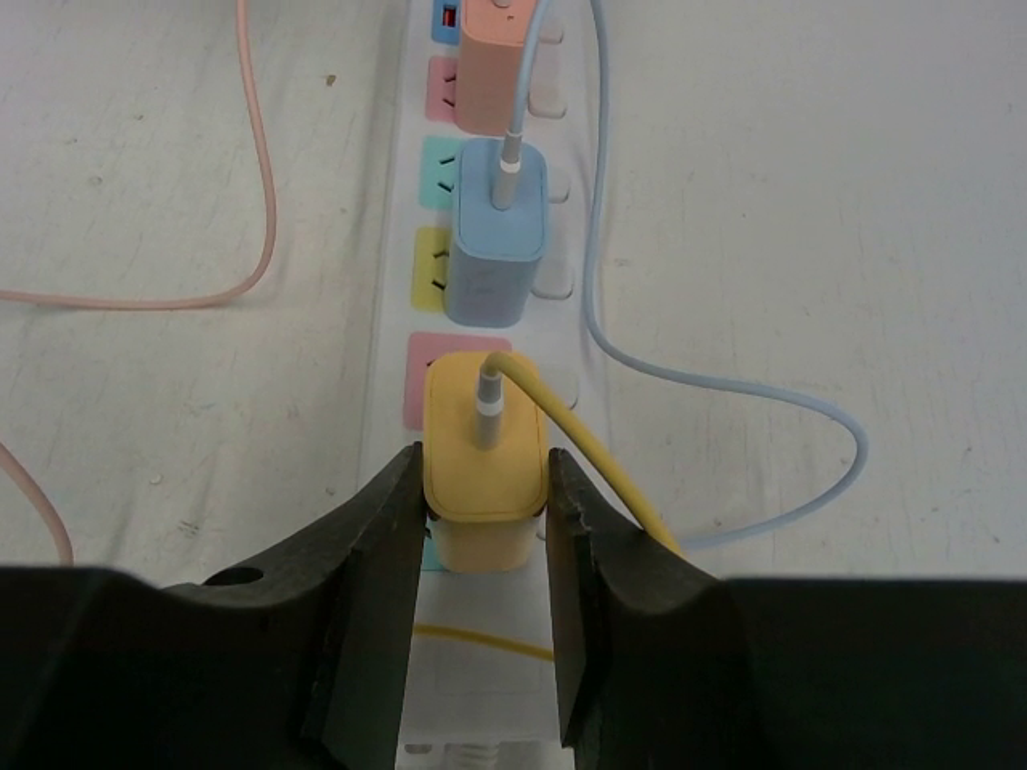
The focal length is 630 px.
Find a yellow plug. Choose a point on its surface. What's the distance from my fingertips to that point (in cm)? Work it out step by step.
Where the fingertips would meet: pixel (487, 464), depth ≈ 14.9 cm
Yellow plug: pixel (487, 493), depth ≈ 12.9 cm
Forward = object depth − fingertip depth = 12.9 − 14.9 = -2.0 cm
Right of the fingertips ≈ 0.1 cm
Down from the fingertips ≈ 0.4 cm
Distance = √(forward² + right² + down²) = √((-2.0)² + 0.1² + 0.4²) = 2.0 cm
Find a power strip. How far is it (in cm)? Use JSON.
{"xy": [469, 693], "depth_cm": 16.9}
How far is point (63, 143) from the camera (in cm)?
24.3
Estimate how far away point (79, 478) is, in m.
0.199
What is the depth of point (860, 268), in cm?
28.6
